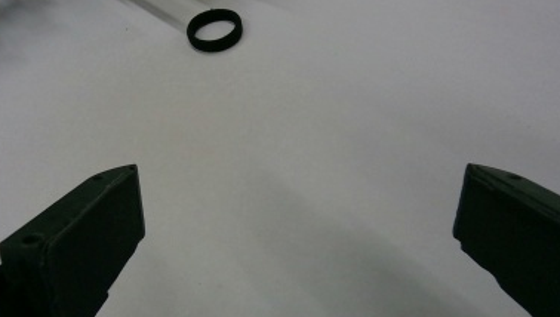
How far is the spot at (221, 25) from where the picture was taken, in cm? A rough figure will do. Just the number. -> 25
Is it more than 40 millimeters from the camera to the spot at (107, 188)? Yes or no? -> yes
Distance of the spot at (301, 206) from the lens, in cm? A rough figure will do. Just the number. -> 15
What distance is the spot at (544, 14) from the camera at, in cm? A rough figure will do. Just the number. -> 21
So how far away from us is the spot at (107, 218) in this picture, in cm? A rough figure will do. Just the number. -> 7
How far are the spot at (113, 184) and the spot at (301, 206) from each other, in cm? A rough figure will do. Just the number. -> 9
